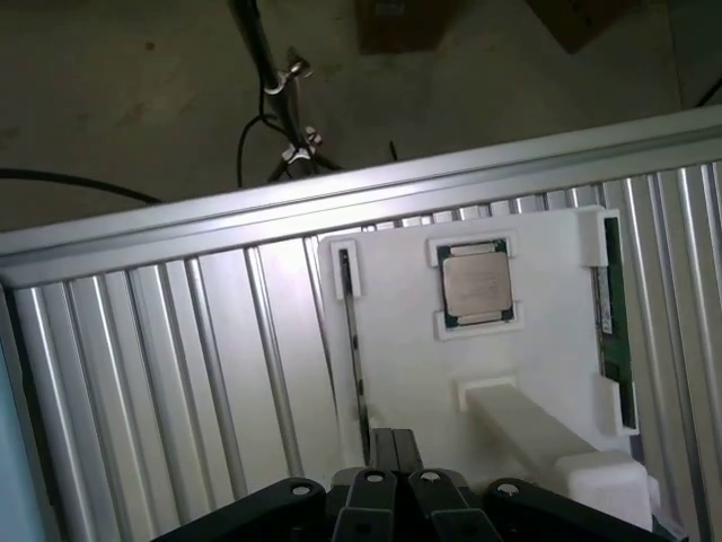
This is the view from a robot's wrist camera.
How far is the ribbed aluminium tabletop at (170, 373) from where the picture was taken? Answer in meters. Around 0.294 meters
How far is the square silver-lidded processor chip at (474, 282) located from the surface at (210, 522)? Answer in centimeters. Around 22.5 centimeters
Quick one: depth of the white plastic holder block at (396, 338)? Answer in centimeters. Around 29.3 centimeters
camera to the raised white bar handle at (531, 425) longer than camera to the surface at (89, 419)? No
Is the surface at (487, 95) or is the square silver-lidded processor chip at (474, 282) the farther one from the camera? The surface at (487, 95)
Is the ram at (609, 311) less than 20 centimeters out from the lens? No
